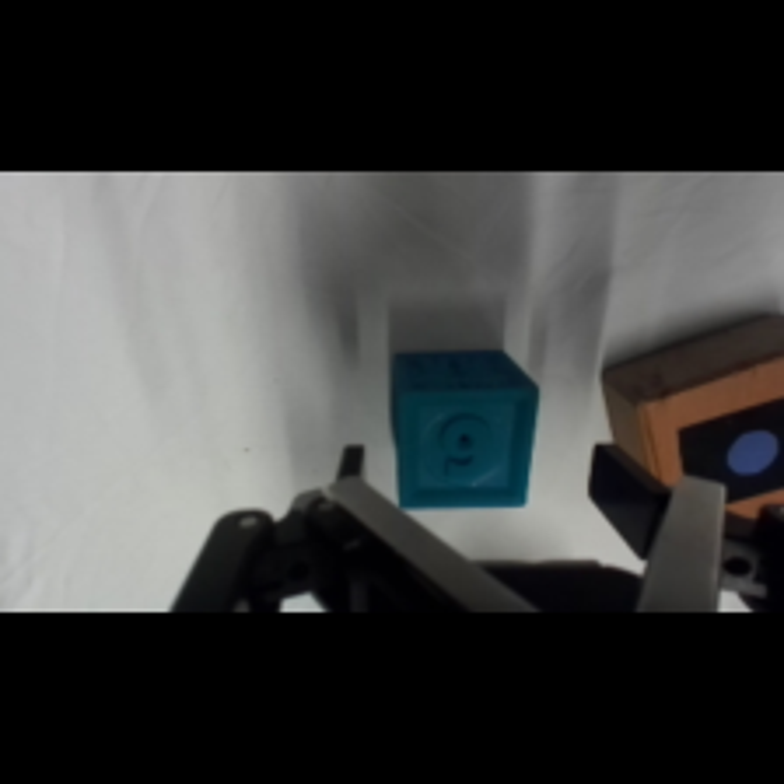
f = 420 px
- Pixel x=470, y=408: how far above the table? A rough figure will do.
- 47 millimetres
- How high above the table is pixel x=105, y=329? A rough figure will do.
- 0 millimetres
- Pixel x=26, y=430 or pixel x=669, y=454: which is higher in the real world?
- pixel x=669, y=454
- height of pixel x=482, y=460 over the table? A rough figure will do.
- 48 millimetres
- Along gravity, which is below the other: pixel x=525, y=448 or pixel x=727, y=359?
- pixel x=727, y=359
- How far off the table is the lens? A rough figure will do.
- 205 millimetres
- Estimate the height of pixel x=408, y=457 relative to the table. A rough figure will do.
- 48 millimetres
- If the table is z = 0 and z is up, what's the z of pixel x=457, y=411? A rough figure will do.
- 47 millimetres
